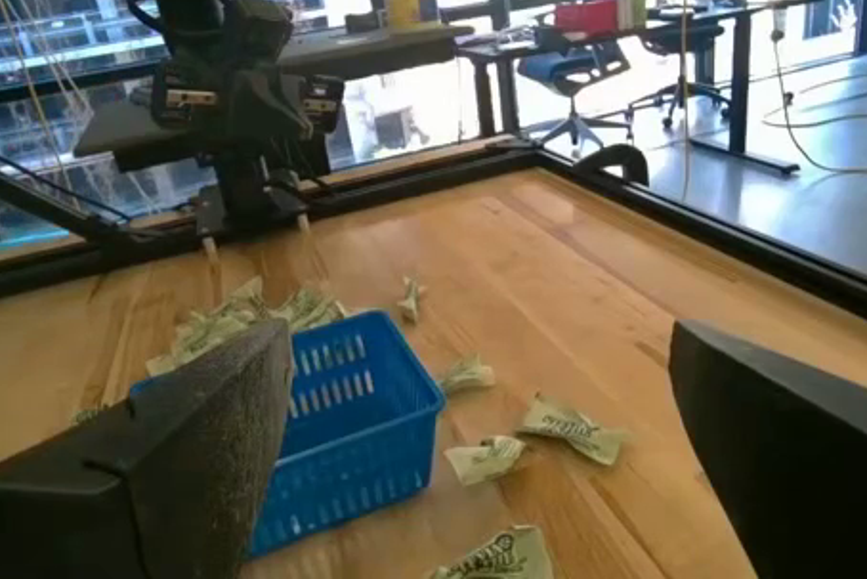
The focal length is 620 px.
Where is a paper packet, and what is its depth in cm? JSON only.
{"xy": [554, 419], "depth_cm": 36.6}
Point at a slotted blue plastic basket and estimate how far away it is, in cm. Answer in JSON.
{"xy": [354, 465], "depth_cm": 29.9}
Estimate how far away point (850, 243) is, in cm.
240.9
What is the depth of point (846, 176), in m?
3.022
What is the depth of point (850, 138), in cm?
343.6
